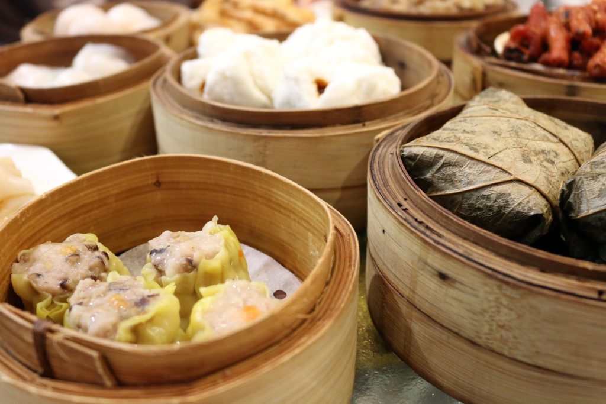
the white paper liner depth (from camera):
15.2 inches
the surface at [16, 263] depth (from camera):
13.3 inches
the pork dumpling with black fleck at [60, 272] depth (from camera):
13.2 inches
the bamboo steamer basket at [302, 131] depth (from camera):
16.1 inches
the yellow dumpling wrapper at [55, 300] depth (from camera):
13.0 inches
the surface at [94, 272] depth (from camera):
13.3 inches
